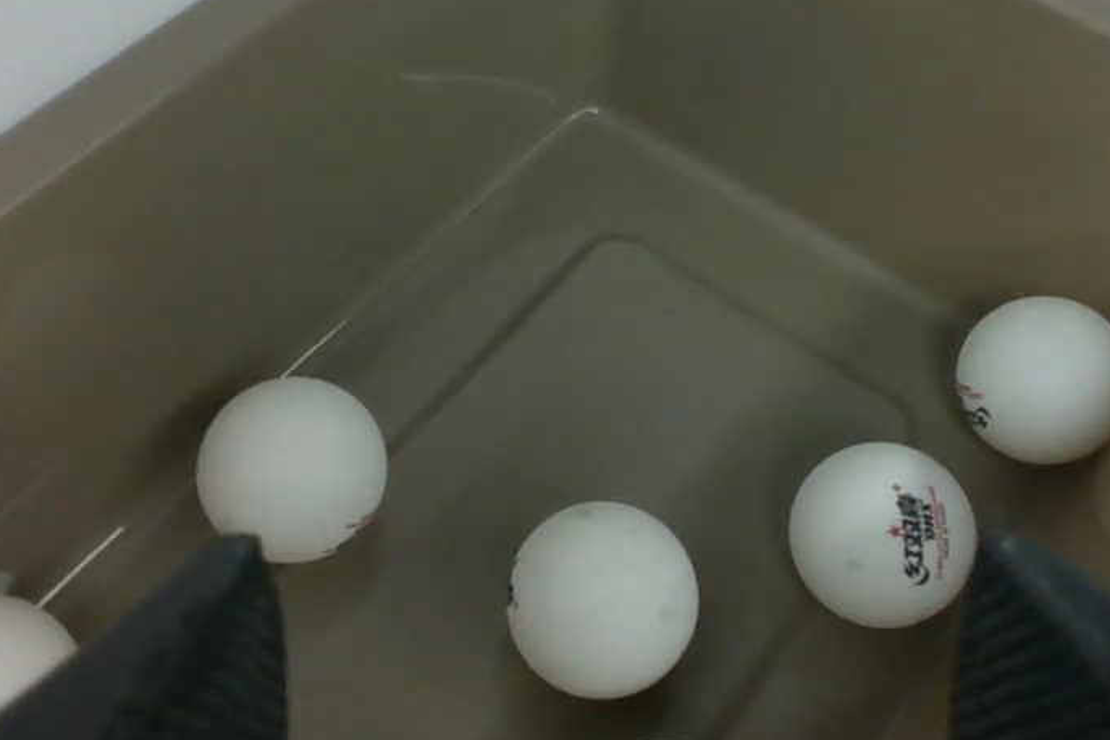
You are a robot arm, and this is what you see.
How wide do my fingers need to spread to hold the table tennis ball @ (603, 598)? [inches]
1.5 in
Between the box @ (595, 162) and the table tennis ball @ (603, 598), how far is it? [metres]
0.153 m
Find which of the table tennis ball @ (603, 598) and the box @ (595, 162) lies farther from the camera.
the box
